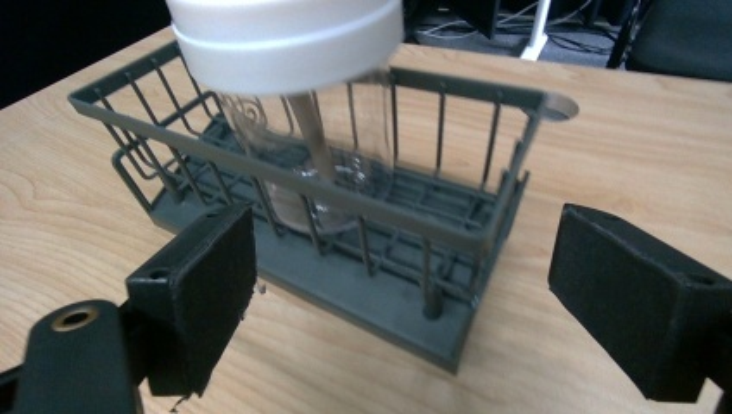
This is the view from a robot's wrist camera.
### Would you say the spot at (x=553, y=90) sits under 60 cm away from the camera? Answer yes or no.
yes

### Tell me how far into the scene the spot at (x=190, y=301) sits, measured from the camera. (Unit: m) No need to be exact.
~0.07 m

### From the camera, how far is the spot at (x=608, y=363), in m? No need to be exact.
~0.18 m

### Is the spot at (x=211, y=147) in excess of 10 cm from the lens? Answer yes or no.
yes

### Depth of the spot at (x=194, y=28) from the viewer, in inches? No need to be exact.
~5 in

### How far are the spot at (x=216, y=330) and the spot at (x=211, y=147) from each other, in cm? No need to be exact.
~10 cm

